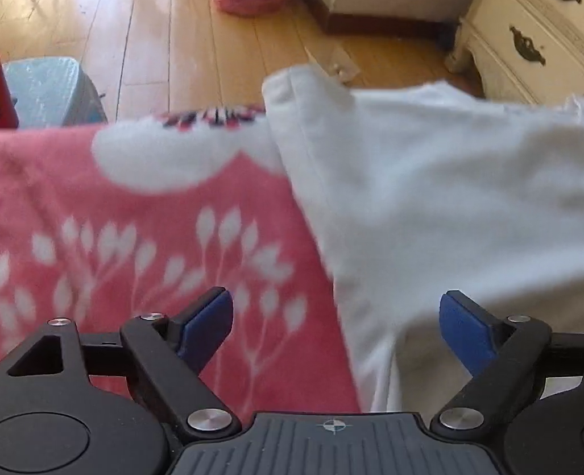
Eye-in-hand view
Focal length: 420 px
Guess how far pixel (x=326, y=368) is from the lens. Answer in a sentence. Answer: In this image, the depth of pixel (x=326, y=368) is roughly 20.5 centimeters.
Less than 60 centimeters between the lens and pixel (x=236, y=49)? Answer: No.
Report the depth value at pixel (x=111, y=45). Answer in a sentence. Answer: In camera coordinates, pixel (x=111, y=45) has a depth of 109.7 centimeters.
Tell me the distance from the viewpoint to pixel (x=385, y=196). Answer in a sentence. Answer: The z-distance from the camera to pixel (x=385, y=196) is 24.6 centimeters.
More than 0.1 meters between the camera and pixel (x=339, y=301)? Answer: Yes.
